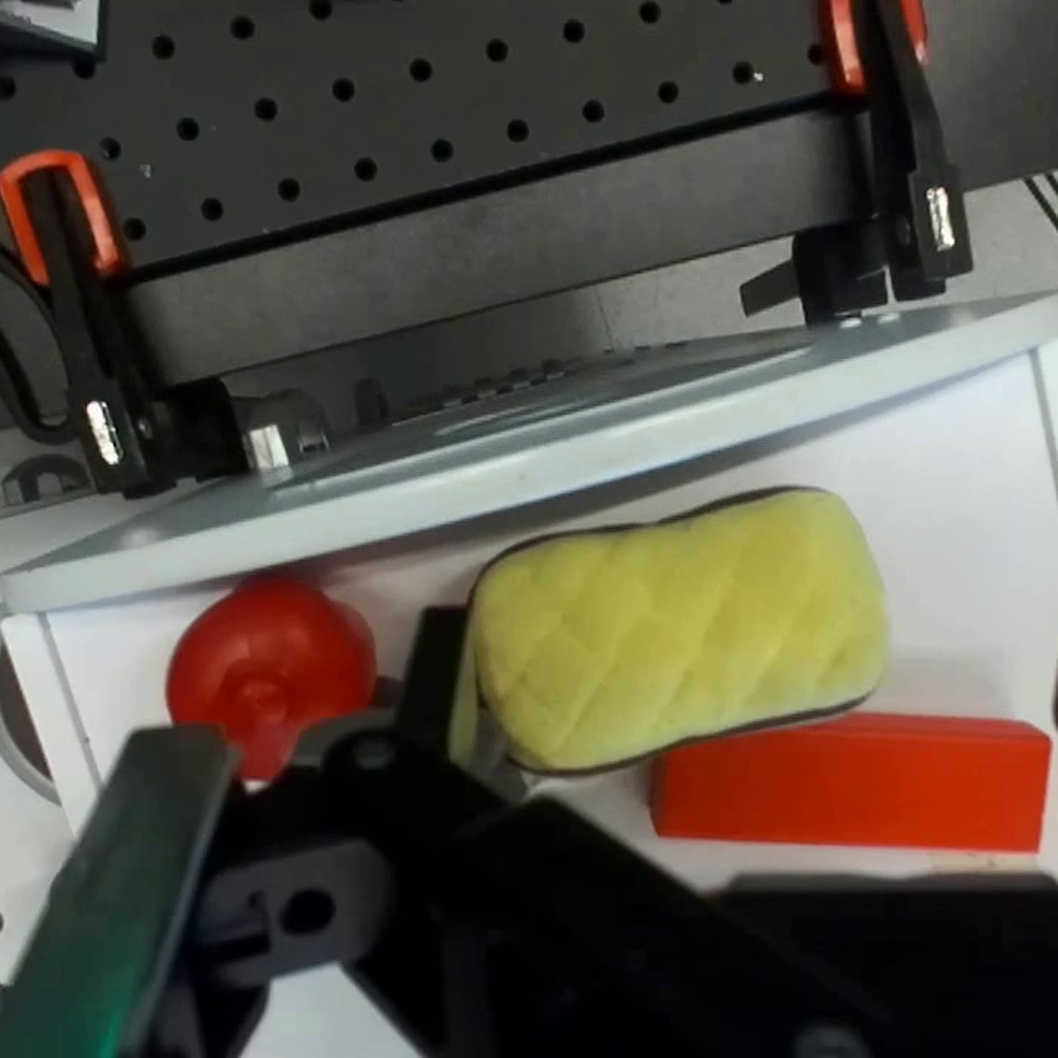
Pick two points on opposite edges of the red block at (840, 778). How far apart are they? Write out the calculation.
Real span ≈ 9.3 cm
Edge pixels: (649, 771), (1047, 787)
Apparent span = √((1047 − 649)² + (787 − 771)²) = 398 px
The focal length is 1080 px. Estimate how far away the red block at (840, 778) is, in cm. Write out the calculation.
Depth = focal length × real span / apparent span = 1080 × 9.3 / 398 = 25.2 cm
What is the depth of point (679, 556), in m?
0.21
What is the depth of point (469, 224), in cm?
36.9
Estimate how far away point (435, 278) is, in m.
0.37
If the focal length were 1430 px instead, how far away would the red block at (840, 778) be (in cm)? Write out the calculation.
Depth = focal length × real span / apparent span = 1430 × 9.3 / 398 = 33.4 cm
